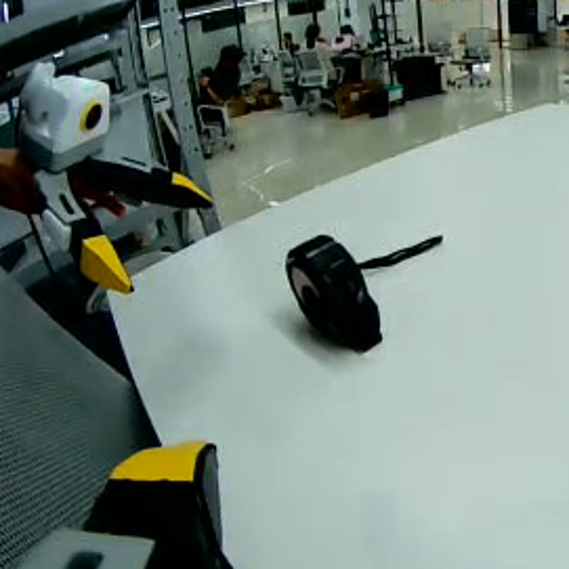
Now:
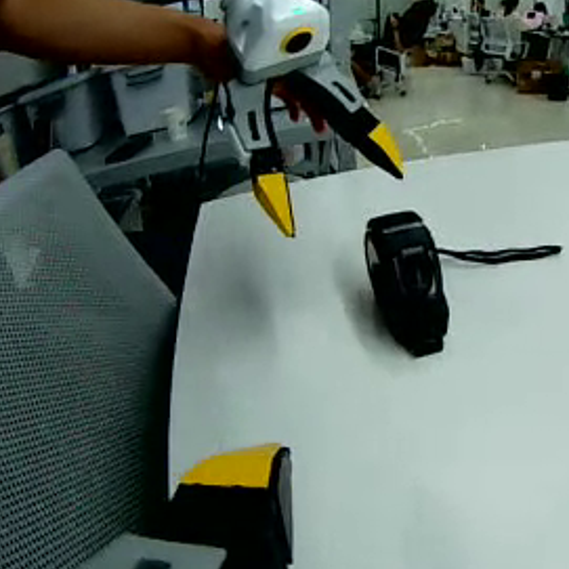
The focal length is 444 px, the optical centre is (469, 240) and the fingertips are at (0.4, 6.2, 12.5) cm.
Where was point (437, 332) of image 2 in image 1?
[375, 328]
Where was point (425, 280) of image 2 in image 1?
[355, 285]
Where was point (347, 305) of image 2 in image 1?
[285, 331]
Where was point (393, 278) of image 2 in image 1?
[328, 291]
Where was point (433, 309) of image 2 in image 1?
[365, 310]
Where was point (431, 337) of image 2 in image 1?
[372, 333]
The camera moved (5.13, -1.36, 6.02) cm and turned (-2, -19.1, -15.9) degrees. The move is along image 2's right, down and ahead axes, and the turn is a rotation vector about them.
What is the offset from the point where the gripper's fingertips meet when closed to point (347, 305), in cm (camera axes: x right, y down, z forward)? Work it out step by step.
In image 1: (285, 331)
Lens distortion: too large to triangulate
Depth: about 37.2 cm
Right of the camera: about -10.6 cm
Down from the camera: about 5.7 cm
From the fingertips = (right, down, depth) - fingertips = (-10.6, 5.7, 37.2) - (0.4, 6.2, 12.5) = (-11.0, -0.5, 24.7) cm
Is that point where the fingertips would close? no
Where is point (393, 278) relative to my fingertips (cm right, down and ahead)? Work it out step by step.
In image 1: (328, 291)
Lens distortion: too large to triangulate
Depth: about 30.8 cm
Right of the camera = (x - centre x) * depth / focal length = (393 - 469) * 30.8 / 444 = -5.3 cm
Down from the camera = (y - centre y) * depth / focal length = (278 - 240) * 30.8 / 444 = 2.6 cm
From the fingertips = (right, down, depth) - fingertips = (-5.3, 2.6, 30.8) - (0.4, 6.2, 12.5) = (-5.7, -3.6, 18.3) cm
Is that point where the fingertips would close? no
